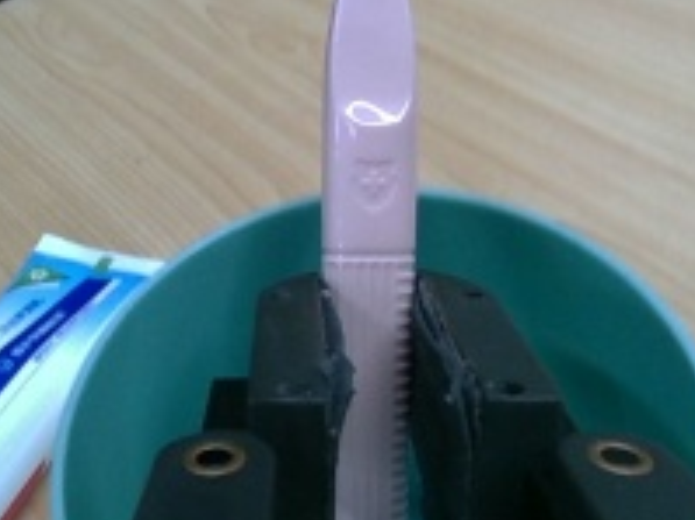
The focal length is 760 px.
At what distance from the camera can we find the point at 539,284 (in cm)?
12.9

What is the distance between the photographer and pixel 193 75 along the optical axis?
339mm

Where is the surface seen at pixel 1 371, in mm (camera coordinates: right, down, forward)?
(-97, 31, 206)

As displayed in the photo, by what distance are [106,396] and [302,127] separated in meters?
0.205

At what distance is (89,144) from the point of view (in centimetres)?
31.3

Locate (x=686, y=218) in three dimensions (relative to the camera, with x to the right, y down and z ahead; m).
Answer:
(0.109, -0.013, 0.254)

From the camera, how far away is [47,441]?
20.2cm

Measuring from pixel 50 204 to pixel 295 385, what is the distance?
0.245 meters

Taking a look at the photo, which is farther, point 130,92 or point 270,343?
point 130,92

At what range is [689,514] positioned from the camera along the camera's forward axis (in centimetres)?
6.3

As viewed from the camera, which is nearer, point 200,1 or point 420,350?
point 420,350

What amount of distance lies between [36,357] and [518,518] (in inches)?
6.79

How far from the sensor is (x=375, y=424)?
0.094 meters

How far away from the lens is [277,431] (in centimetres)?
7.3

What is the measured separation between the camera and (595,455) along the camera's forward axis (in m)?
0.071

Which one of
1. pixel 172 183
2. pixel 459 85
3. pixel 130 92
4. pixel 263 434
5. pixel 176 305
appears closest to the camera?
pixel 263 434

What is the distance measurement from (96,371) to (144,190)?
7.37 inches
